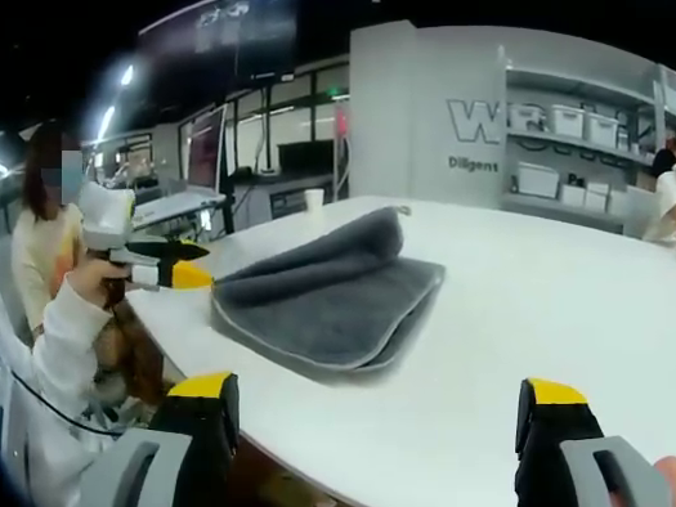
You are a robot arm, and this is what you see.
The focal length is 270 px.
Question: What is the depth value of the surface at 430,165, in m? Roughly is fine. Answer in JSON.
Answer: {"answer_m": 2.67}

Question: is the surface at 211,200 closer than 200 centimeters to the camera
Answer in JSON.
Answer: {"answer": true}

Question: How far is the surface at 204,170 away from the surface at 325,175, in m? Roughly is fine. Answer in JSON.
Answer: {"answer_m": 2.30}

